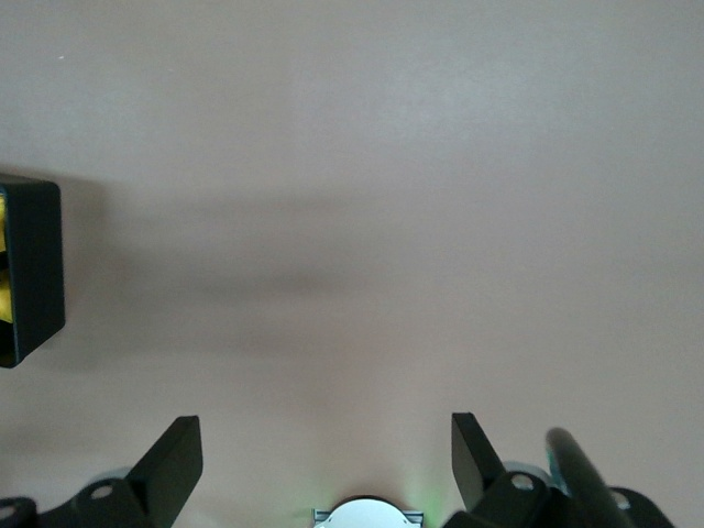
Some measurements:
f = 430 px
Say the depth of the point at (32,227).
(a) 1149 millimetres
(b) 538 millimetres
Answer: b
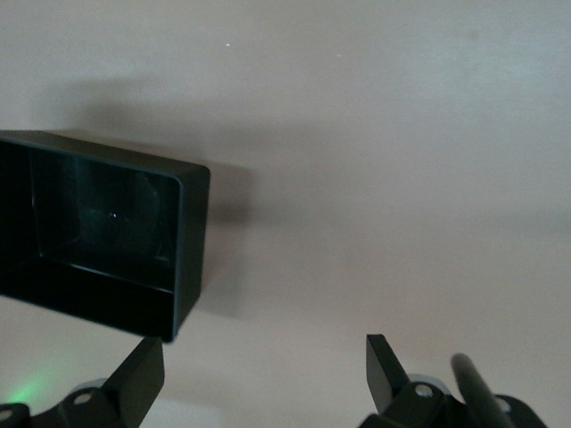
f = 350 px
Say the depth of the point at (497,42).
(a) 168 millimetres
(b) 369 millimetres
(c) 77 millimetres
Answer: b
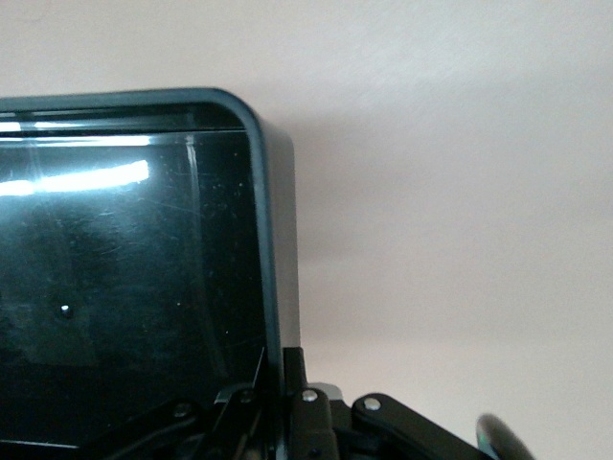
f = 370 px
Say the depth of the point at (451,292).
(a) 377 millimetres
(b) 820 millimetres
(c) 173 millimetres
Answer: a
